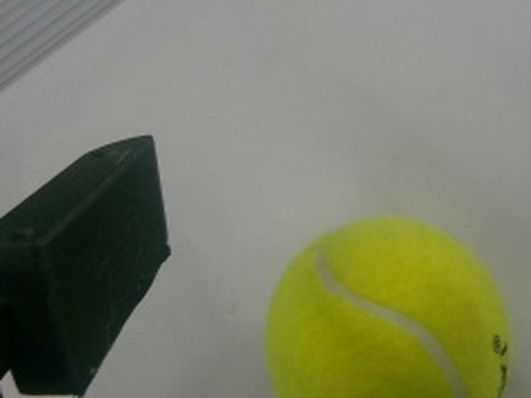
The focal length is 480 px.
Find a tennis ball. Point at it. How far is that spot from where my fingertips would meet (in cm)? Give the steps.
Where the fingertips would meet: pixel (375, 196), depth ~ 11.2 cm
Tennis ball: pixel (387, 341), depth ~ 10.4 cm
Ahead = object depth - fingertip depth = 10.4 - 11.2 = -0.8 cm
Right of the fingertips ~ 0.2 cm
Down from the fingertips ~ 3.1 cm
Total distance = sqrt(ahead**2 + right**2 + down**2) = sqrt((-0.8)**2 + 0.2**2 + 3.1**2) = 3.2 cm
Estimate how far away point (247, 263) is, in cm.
18.8
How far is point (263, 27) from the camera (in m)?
0.240
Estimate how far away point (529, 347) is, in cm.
15.8
